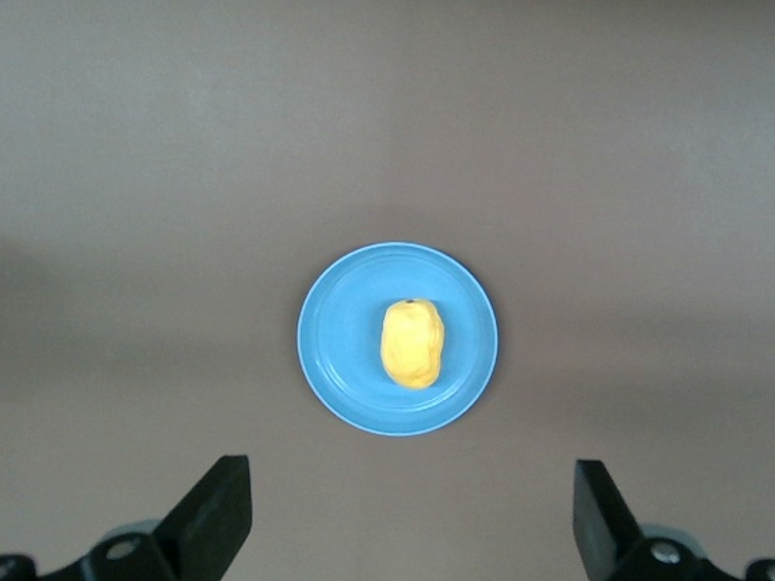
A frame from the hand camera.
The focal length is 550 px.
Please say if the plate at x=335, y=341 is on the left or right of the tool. left
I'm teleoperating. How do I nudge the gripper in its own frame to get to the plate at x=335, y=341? 106 mm to the left, then 57 mm down, then 395 mm forward
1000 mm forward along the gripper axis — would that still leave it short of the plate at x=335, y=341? no
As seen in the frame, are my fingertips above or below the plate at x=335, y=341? below
